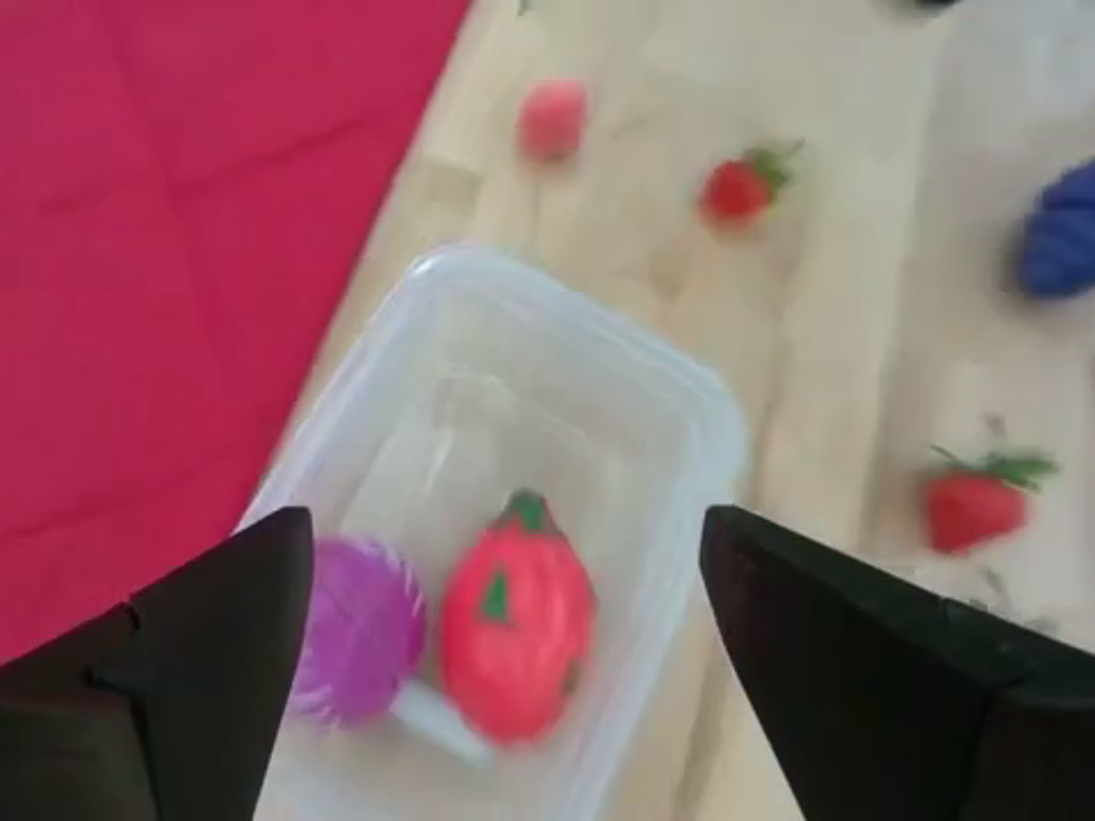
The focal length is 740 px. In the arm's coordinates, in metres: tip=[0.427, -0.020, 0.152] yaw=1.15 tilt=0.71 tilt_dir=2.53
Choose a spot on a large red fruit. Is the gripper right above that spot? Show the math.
Large red fruit: at (518, 607)
Going straight down, the gripper lands at: (418, 614)
Offset right in the picture ≈ 0.028 m
Offset up in the picture ≈ 0.001 m
Picture right, in the arm's axes = (cos(yaw), sin(yaw)) = (cos(1.15), sin(1.15)) = (0.408, 0.913)
Picture up, in the arm's axes = (-sin(yaw), cos(yaw)) = (-0.913, 0.408)
Move = offset right × picture right + offset up × picture up = 0.028 × (0.408, 0.913) + 0.001 × (-0.913, 0.408) = (0.011, 0.026) m
Target = tip + move = (0.427, -0.020) + (0.011, 0.026) = (0.438, 0.006) m
Distance to move = √(0.011² + 0.026²) = 0.028 m
Lined up (within 0.02 m)? 0.028 ≥ 0.02, so no
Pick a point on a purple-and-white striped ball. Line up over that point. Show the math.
Purple-and-white striped ball: at (366, 603)
Going straight down, the gripper lands at: (418, 614)
Offset right in the picture ≈ -0.016 m
Offset up in the picture ≈ 0.002 m
Picture right, in the arm's axes = (cos(yaw), sin(yaw)) = (cos(1.15), sin(1.15)) = (0.408, 0.913)
Picture up, in the arm's axes = (-sin(yaw), cos(yaw)) = (-0.913, 0.408)
Move = offset right × picture right + offset up × picture up = -0.016 × (0.408, 0.913) + 0.002 × (-0.913, 0.408) = (-0.008, -0.014) m
Target = tip + move = (0.427, -0.020) + (-0.008, -0.014) = (0.419, -0.034) m
Distance to move = √((-0.008)² + (-0.014)²) = 0.016 m
Lined up before the move (within 0.02 m)? 0.016 < 0.02, so yes
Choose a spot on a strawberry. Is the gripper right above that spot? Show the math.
Strawberry: at (975, 500)
Going straight down, the gripper lands at: (418, 614)
Offset right in the picture ≈ 0.208 m
Offset up in the picture ≈ 0.043 m
Picture right, in the arm's axes = (cos(yaw), sin(yaw)) = (cos(1.15), sin(1.15)) = (0.408, 0.913)
Picture up, in the arm's axes = (-sin(yaw), cos(yaw)) = (-0.913, 0.408)
Move = offset right × picture right + offset up × picture up = 0.208 × (0.408, 0.913) + 0.043 × (-0.913, 0.408) = (0.046, 0.207) m
Target = tip + move = (0.427, -0.020) + (0.046, 0.207) = (0.473, 0.187) m
Distance to move = √(0.046² + 0.207²) = 0.212 m
Lined up (within 0.02 m)? 0.212 ≥ 0.02, so no
